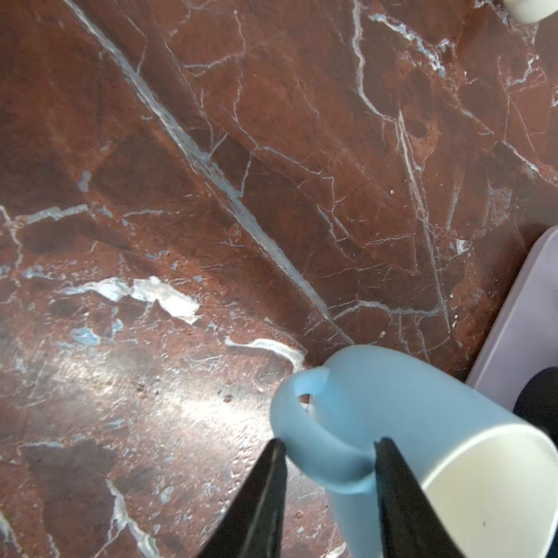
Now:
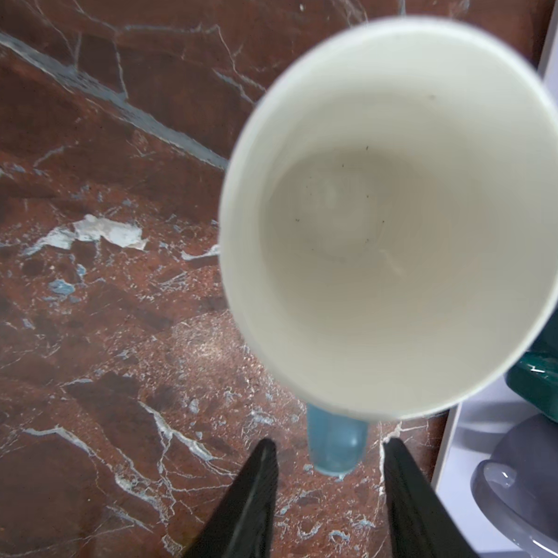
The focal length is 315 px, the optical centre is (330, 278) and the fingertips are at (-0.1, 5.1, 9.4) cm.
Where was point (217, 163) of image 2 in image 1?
[290, 273]
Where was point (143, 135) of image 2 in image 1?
[240, 229]
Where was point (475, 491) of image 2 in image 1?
out of view
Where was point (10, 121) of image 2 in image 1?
[121, 170]
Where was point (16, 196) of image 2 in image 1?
[87, 234]
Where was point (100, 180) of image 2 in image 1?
[183, 251]
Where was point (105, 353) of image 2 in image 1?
[95, 418]
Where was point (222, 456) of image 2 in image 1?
[169, 556]
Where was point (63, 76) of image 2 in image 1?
[194, 157]
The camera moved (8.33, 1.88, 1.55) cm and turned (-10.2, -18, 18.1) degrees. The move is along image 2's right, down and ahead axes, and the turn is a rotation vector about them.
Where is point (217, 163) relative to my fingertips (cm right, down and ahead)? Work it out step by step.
Same point in image 1: (290, 273)
Lens distortion: small
With the camera's turn undone = (290, 273) rotated by (10.2, 18, -18.1) degrees = (380, 214)
Parallax in x = 380 - 217 = 163 px
Pixels from centre = 380 - 330 = 50 px
Depth = (focal length · move right - pixels from centre · move ahead) / parallax = (315 · 8.33 - 50 · 1.55) / 163 = (2623.95 - 77.5) / 163 = 2546.45 / 163 = 15.6 cm
Right of the camera ≈ -5.6 cm
Down from the camera ≈ -5.3 cm
Offset = (right, down, depth) - fingertips = (-5.6, -5.3, 15.6) - (-0.1, 5.1, 9.4) = (-5.5, -10.4, 6.2) cm
Between the fingers? no
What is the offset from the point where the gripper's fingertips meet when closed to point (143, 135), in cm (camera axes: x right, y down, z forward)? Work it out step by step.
Same point in image 1: (240, 229)
Lens distortion: small
With the camera's turn undone = (240, 229) rotated by (10.2, 18, -18.1) degrees = (319, 189)
Parallax in x = 319 - 143 = 176 px
Pixels from centre = 319 - 330 = -11 px
Depth = (focal length · move right - pixels from centre · move ahead) / parallax = (315 · 8.33 - (-11) · 1.55) / 176 = (2623.95 - (-17.05)) / 176 = 2641 / 176 = 15.0 cm
Right of the camera ≈ -9.0 cm
Down from the camera ≈ -6.4 cm
Offset = (right, down, depth) - fingertips = (-9.0, -6.4, 15.0) - (-0.1, 5.1, 9.4) = (-8.9, -11.5, 5.6) cm
Between the fingers? no
